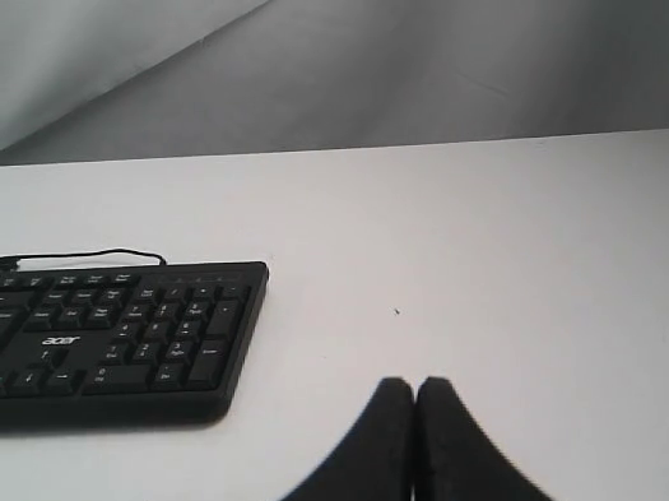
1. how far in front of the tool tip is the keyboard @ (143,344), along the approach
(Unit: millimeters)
It's 248mm.
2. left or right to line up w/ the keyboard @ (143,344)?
Left, no doubt.
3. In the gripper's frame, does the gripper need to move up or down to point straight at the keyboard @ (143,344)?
Shift down.
